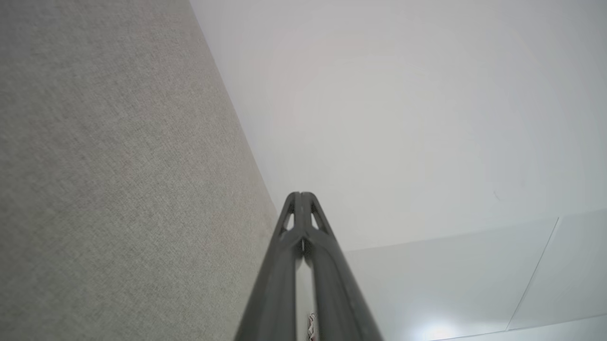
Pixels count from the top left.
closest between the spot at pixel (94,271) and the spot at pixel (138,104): the spot at pixel (94,271)
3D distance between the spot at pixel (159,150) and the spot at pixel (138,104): 4cm
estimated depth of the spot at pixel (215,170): 28cm
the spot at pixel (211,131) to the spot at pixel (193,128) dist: 3cm
